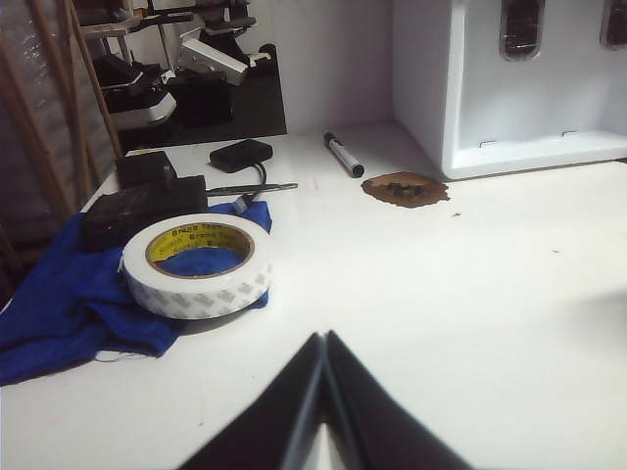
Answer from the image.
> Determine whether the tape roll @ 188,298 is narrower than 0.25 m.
Yes.
